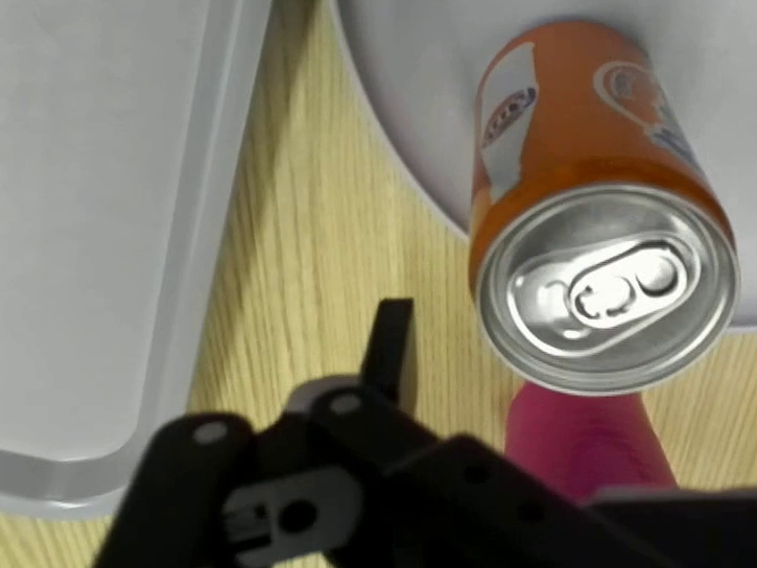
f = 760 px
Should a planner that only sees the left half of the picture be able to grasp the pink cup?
no
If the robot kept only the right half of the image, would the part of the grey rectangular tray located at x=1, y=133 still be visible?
no
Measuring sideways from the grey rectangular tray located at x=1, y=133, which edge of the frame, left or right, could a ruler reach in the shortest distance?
left
